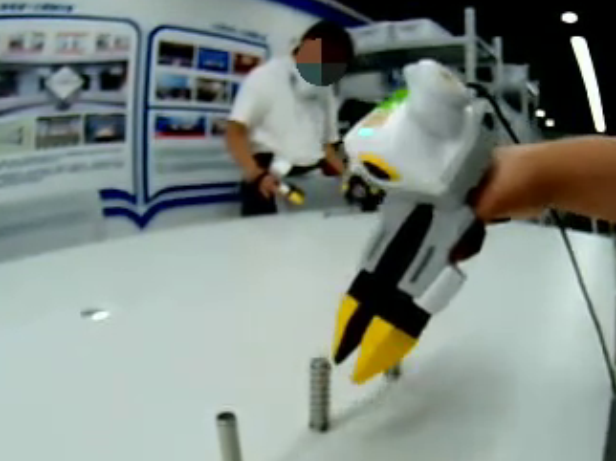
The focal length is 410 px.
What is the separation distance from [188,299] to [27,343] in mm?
246

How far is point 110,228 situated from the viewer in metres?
2.231

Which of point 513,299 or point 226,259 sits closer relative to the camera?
point 513,299

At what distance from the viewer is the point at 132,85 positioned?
2181 millimetres

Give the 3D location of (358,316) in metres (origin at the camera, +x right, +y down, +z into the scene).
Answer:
(0.035, 0.059, 0.273)

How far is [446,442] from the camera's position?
0.827ft

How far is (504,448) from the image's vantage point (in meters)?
0.237

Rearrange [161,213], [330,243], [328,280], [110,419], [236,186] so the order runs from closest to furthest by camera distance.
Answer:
[110,419] → [328,280] → [330,243] → [161,213] → [236,186]

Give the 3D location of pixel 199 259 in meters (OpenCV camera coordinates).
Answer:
(-0.225, 0.055, 0.822)

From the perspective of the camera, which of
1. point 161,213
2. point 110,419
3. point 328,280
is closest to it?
point 110,419

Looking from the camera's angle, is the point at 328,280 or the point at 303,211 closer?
the point at 328,280

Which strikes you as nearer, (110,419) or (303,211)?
(110,419)

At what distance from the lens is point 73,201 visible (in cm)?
101.1

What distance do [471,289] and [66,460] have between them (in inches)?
24.08

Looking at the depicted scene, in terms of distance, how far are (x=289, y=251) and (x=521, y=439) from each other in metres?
0.691

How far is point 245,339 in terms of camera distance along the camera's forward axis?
1.432ft

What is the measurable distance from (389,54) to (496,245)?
218.3 centimetres

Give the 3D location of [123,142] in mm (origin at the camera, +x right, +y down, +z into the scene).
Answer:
(-1097, -552, 2212)

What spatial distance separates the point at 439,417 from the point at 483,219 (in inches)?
6.42

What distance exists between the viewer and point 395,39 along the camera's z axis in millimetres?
2632

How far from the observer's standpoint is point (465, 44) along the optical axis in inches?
83.67

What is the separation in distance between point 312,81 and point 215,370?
133.9 centimetres

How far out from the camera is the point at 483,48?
2300 millimetres
